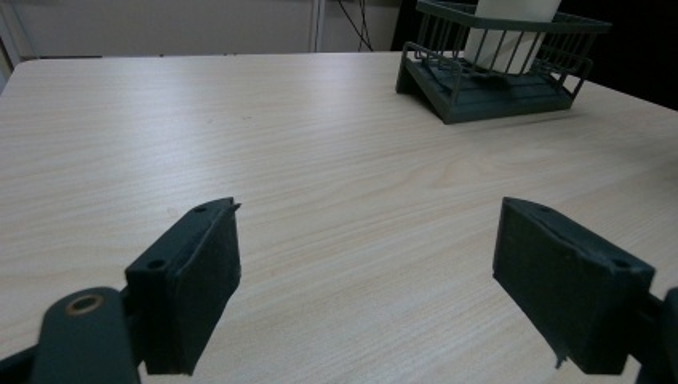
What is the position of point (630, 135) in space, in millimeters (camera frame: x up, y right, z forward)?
(73, 380, 445)

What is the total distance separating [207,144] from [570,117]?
1.550ft

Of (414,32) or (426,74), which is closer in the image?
(426,74)

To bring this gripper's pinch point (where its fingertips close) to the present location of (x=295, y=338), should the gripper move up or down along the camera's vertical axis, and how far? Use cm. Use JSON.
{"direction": "down", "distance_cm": 5.9}

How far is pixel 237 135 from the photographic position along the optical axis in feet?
0.99

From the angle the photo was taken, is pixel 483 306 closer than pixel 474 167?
Yes

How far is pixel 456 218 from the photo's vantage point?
0.24m

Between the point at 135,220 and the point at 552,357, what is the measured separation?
0.23 meters

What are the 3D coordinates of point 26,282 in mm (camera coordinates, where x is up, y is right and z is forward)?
(-42, -143, 158)

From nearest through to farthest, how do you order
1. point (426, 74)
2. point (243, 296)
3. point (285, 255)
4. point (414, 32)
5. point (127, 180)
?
1. point (243, 296)
2. point (285, 255)
3. point (127, 180)
4. point (426, 74)
5. point (414, 32)

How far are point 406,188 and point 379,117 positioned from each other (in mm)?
141

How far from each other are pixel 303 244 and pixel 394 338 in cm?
7.4

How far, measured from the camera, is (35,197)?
204 mm

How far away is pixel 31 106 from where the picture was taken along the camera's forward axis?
0.973 ft

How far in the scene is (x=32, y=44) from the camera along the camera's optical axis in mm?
1215

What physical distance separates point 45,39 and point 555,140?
1.61m

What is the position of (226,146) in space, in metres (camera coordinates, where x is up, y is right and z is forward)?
(0.037, -0.091, 0.283)

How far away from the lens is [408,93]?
46.6 cm

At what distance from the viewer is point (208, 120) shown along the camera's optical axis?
316mm

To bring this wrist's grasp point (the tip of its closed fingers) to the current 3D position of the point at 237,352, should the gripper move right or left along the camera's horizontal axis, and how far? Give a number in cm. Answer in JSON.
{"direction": "left", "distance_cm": 5.3}

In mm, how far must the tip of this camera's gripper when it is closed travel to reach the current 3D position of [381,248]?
103

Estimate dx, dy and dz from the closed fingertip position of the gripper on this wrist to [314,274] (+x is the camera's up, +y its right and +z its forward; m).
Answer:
(-0.038, -0.023, 0.074)

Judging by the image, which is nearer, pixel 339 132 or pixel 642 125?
pixel 339 132

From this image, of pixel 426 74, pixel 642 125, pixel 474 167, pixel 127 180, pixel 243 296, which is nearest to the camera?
pixel 243 296

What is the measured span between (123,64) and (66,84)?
0.282 feet

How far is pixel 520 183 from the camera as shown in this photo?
30.2cm

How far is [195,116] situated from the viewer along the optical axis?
32.1 cm
